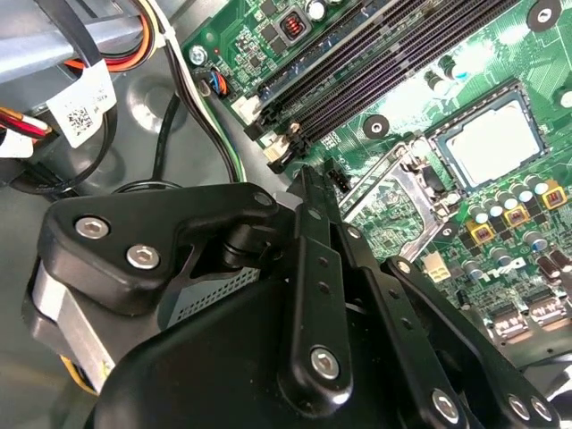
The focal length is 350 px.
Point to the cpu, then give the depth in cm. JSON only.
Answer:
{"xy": [493, 136], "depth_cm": 15.9}

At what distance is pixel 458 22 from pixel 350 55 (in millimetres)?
42

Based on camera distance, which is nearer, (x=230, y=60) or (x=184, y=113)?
(x=230, y=60)

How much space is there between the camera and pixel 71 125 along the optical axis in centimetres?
8.6

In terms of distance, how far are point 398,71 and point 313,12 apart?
43mm

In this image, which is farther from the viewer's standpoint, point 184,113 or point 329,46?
point 184,113

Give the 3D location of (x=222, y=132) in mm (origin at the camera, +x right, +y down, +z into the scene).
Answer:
(-29, -37, 165)

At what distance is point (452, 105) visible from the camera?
159 mm

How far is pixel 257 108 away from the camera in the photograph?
134 mm

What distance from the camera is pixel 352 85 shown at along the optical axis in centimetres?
15.2

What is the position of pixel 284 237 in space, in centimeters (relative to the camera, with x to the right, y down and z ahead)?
(0.0, 0.8, 11.3)

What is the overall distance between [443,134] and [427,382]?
123 millimetres

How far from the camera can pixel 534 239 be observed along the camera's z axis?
0.622ft

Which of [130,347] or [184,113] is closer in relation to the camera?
[130,347]

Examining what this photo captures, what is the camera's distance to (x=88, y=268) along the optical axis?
0.07 meters

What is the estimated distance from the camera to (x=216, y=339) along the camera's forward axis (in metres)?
0.07

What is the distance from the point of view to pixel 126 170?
197 millimetres

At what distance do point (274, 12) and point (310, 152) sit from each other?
63 mm
